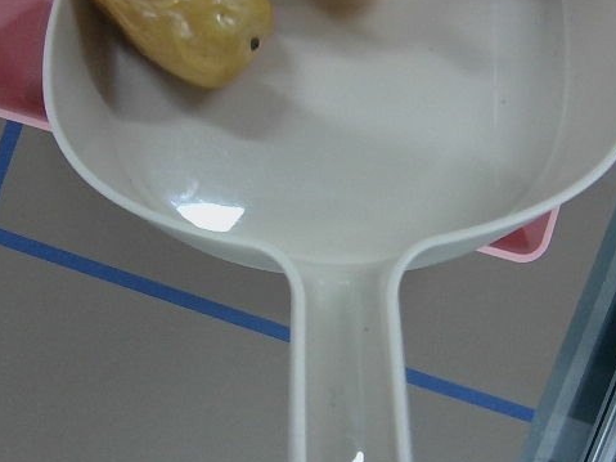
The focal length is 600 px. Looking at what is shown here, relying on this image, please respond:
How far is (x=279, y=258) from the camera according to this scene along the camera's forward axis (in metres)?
0.15

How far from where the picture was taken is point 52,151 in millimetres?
382

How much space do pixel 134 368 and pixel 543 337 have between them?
11.22 inches

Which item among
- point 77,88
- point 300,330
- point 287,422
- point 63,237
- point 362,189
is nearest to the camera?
point 300,330

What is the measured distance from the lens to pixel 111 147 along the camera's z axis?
21.4 cm

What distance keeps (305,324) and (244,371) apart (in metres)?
0.28

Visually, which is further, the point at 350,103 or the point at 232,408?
the point at 232,408

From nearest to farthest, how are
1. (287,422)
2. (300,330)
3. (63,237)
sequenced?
(300,330)
(63,237)
(287,422)

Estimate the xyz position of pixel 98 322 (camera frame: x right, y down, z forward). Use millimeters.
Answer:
(-138, 60, 395)

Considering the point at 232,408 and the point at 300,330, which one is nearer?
the point at 300,330

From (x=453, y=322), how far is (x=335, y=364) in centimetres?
28.9

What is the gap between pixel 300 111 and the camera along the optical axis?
241 millimetres

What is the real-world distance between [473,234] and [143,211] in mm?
86

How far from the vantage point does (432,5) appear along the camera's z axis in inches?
9.81

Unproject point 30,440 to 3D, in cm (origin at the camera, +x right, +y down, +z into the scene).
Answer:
(-18.4, 13.9, 39.7)

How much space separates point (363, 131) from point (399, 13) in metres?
0.06

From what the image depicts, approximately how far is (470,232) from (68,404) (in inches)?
13.25

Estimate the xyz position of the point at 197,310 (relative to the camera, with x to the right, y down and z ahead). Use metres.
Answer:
(-0.074, 0.053, 0.400)

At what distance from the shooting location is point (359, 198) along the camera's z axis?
227 millimetres

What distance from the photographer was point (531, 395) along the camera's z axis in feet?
1.41

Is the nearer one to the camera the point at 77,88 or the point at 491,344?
the point at 77,88

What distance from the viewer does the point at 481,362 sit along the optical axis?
42.4 cm

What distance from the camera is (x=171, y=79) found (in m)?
0.24
